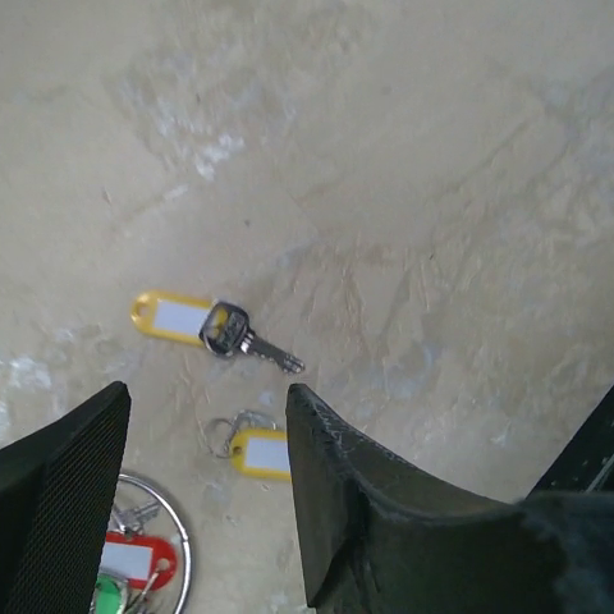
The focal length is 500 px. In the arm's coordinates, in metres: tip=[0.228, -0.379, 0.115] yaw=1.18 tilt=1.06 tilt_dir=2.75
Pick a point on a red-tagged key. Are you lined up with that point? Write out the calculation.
Red-tagged key: pixel (133, 557)
Spot straight below the gripper: (213, 408)
Error right in the picture: about -0.035 m
Error up in the picture: about -0.066 m
Picture right, in the arm's axes = (cos(yaw), sin(yaw)) = (cos(1.18), sin(1.18)) = (0.381, 0.925)
Picture up, in the arm's axes = (-sin(yaw), cos(yaw)) = (-0.925, 0.381)
Move = error right * picture right + error up * picture up = -0.035 * (0.381, 0.925) + (-0.066) * (-0.925, 0.381) = (0.048, -0.058) m
New position = tip + move = (0.228, -0.379) + (0.048, -0.058) = (0.276, -0.437) m
Length of the move = sqrt(0.048^2 + (-0.058)^2) = 0.075 m
Lined up (within 0.02 m)? 0.075 >= 0.02, so no
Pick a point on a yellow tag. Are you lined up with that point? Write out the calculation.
Yellow tag: pixel (259, 448)
Spot straight below the gripper: (213, 408)
Error right in the picture: about 0.021 m
Error up in the picture: about -0.019 m
Picture right, in the arm's axes = (cos(yaw), sin(yaw)) = (cos(1.18), sin(1.18)) = (0.381, 0.925)
Picture up, in the arm's axes = (-sin(yaw), cos(yaw)) = (-0.925, 0.381)
Move = error right * picture right + error up * picture up = 0.021 * (0.381, 0.925) + (-0.019) * (-0.925, 0.381) = (0.026, 0.012) m
New position = tip + move = (0.228, -0.379) + (0.026, 0.012) = (0.254, -0.367) m
Length of the move = sqrt(0.026^2 + 0.012^2) = 0.029 m
Lined up (within 0.02 m)? 0.029 >= 0.02, so no
